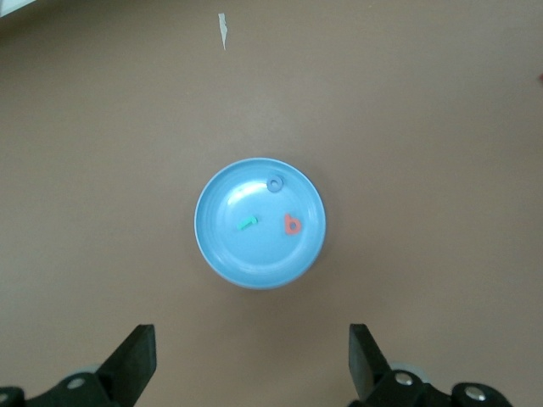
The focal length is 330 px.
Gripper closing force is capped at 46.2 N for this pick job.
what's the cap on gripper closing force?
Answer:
46.2 N
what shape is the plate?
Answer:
round
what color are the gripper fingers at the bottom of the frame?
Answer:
black
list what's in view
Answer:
blue plate, three small letter-like pieces, gripper fingers, white scrap on the tan surface
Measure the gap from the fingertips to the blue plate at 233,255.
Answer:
14.1 inches
